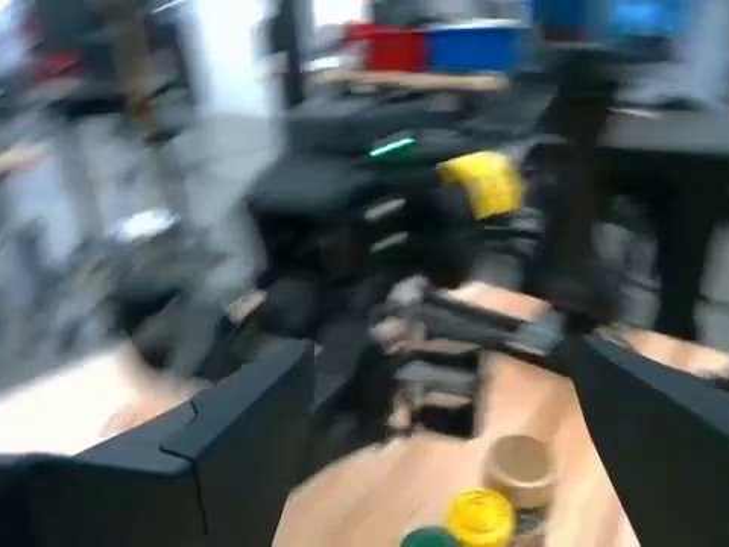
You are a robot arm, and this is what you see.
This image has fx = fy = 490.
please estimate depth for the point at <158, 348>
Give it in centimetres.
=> around 23.3 cm
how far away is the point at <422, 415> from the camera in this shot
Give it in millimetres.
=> around 226 mm
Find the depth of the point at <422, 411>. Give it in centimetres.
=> around 22.4 cm
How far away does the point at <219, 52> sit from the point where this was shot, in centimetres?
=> around 449.2 cm
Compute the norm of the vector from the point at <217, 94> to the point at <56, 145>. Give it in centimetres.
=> around 191.2 cm
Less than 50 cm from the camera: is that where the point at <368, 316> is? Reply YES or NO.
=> YES
